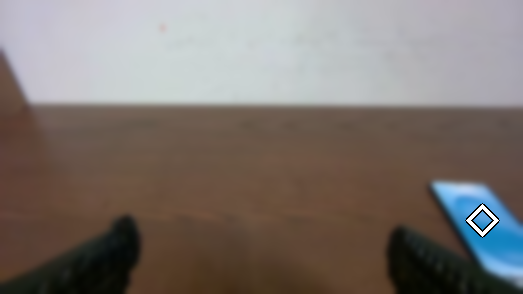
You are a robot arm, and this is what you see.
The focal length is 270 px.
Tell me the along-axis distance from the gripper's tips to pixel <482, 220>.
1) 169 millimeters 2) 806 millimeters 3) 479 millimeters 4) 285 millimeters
1) 169 millimeters
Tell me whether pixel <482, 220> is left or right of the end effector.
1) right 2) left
1) right
